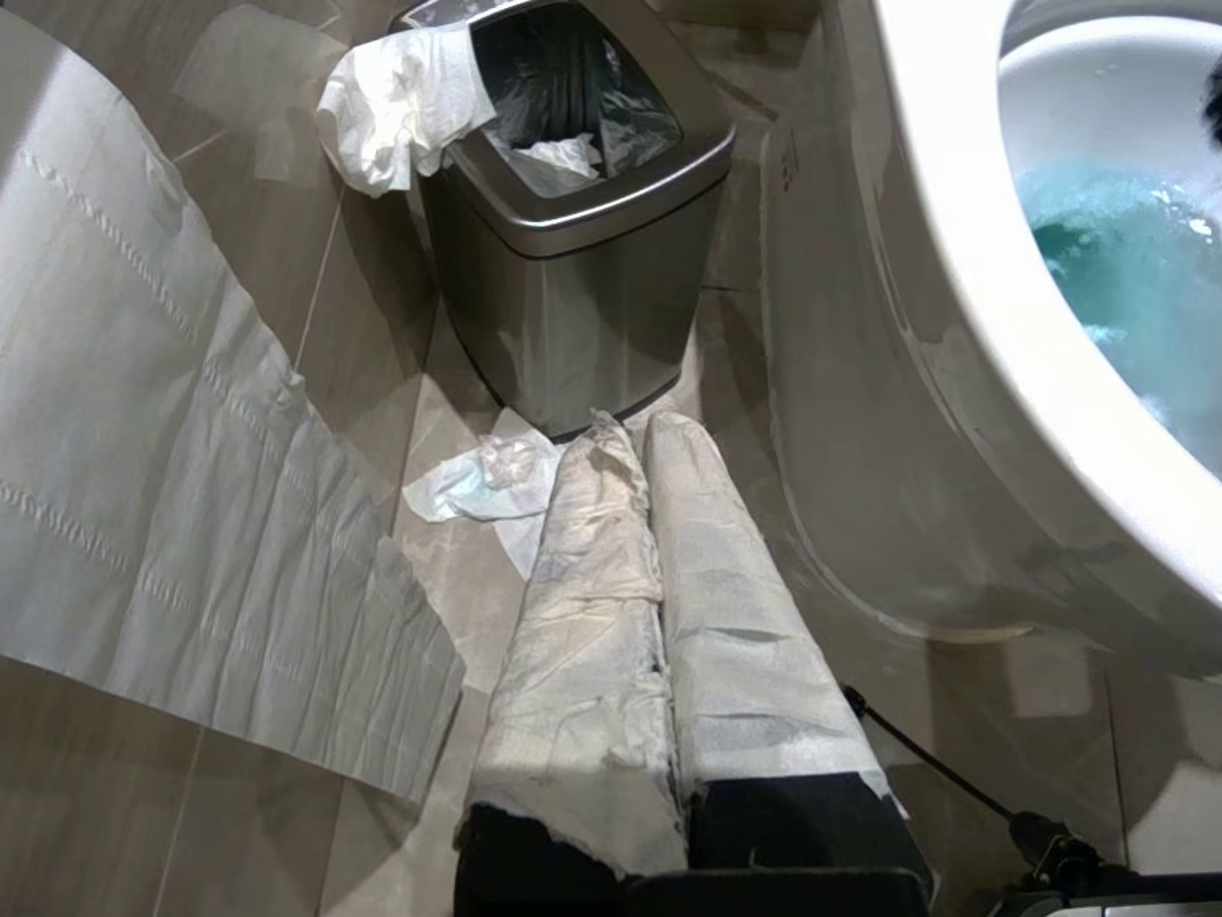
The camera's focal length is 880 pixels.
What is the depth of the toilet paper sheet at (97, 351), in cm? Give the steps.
Physical span ≈ 10.6 cm
Edge pixels: (3, 655), (161, 150)
Span in pixels = √((161 - 3)² + (655 - 150)²) = 529 px
Distance from the camera = focal length × physical span / span in pixels = 880 × 10.6 / 529 = 17.6 cm
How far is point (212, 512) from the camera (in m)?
0.229
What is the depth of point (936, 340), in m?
0.389
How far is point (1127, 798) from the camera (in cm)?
73.5
